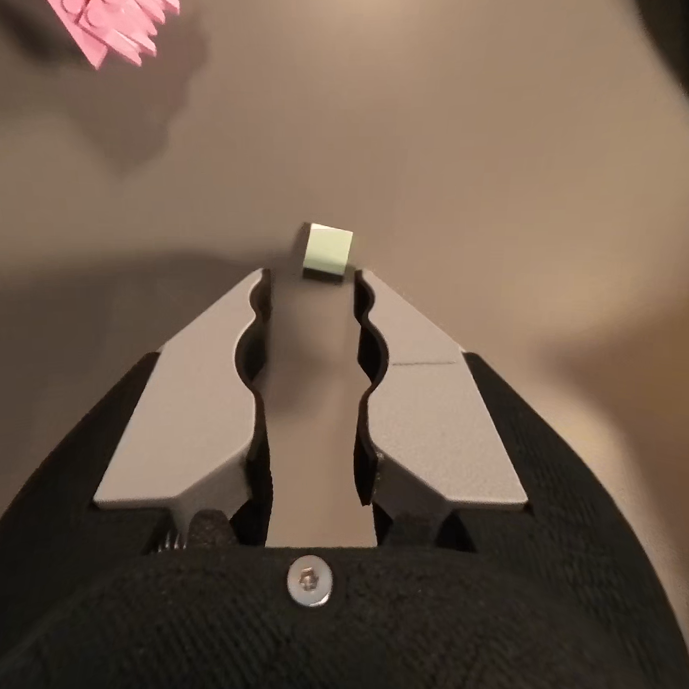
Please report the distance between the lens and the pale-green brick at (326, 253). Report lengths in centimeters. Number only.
15.1
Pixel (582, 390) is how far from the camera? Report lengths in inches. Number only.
6.7
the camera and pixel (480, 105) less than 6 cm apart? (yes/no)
No.
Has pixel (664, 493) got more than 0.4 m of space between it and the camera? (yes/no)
No.
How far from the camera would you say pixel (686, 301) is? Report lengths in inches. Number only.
6.5
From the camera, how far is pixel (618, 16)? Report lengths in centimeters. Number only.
14.5
